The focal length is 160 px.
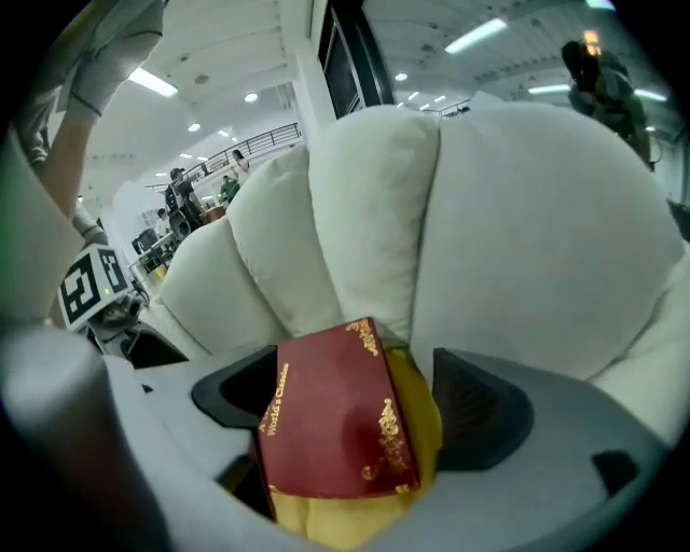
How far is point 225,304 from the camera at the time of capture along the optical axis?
0.895ft

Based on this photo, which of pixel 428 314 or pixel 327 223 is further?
pixel 327 223

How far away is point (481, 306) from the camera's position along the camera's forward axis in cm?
11.0

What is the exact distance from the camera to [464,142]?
110 millimetres

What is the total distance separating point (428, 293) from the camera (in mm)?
163

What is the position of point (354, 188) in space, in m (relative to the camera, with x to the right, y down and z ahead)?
(0.004, -0.102, 0.182)

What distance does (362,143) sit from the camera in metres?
0.167

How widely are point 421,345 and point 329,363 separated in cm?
11.6

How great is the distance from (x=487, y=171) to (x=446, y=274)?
96 mm

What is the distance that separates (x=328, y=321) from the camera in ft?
0.905

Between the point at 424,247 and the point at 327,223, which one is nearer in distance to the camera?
the point at 424,247

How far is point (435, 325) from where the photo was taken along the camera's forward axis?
0.160m

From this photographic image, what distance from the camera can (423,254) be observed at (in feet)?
0.542

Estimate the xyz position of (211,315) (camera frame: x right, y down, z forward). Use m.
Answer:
(-0.278, 0.085, 0.260)

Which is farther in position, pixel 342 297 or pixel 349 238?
pixel 342 297

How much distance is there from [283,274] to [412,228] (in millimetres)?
216

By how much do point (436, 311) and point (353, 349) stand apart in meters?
0.104

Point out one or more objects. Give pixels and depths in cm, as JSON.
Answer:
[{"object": "book", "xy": [333, 422], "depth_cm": 11.7}]
